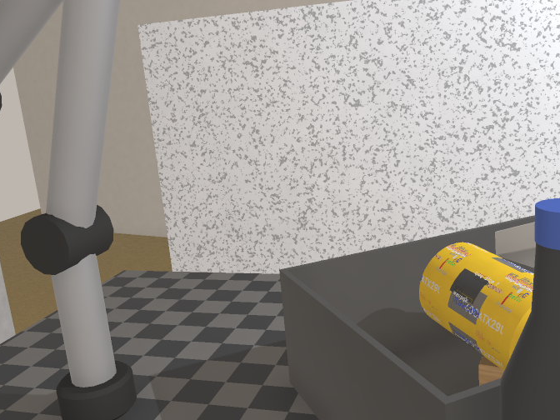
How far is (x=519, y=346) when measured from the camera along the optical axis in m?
0.268

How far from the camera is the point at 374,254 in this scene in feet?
1.852

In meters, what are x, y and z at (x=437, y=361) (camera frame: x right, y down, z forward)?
(0.161, 0.155, 0.568)

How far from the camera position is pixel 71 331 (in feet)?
1.691

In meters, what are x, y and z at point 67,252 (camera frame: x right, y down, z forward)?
(-0.177, 0.035, 0.481)

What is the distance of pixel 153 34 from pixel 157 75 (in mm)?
72

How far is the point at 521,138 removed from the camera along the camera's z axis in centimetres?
87.7

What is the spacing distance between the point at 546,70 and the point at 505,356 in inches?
22.79

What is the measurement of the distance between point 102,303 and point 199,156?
0.569m

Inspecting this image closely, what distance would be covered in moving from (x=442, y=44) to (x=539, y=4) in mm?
151

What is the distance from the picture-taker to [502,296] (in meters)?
0.441

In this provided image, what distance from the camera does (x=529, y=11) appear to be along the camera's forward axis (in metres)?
0.830

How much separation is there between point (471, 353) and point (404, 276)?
4.18 inches

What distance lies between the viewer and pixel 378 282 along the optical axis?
0.572 m

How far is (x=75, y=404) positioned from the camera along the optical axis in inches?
20.32

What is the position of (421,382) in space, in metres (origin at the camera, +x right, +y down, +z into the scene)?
(0.082, 0.100, 0.320)

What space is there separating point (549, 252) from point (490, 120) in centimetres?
69.5

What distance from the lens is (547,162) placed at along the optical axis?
0.873m
